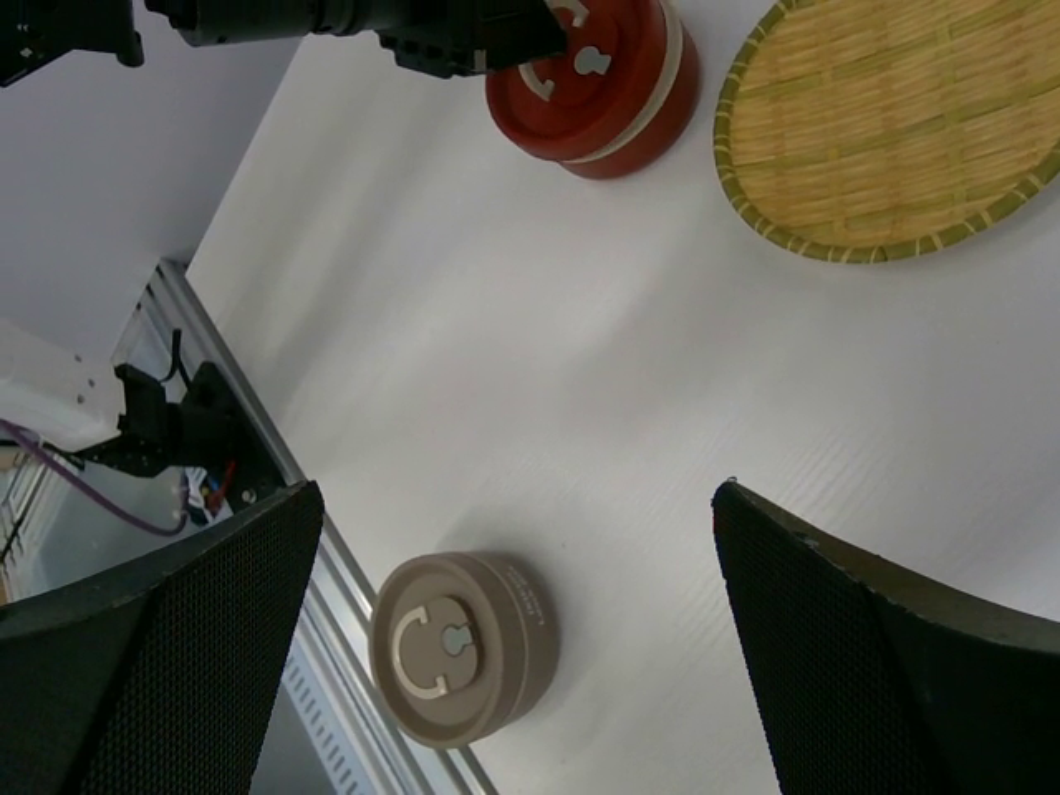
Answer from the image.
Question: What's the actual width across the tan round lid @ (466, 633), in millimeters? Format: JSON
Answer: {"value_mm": 124}

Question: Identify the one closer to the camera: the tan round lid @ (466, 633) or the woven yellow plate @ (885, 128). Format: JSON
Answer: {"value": "woven yellow plate"}

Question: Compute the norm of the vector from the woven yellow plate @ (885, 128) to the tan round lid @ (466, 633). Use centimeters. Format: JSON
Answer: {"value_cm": 36.3}

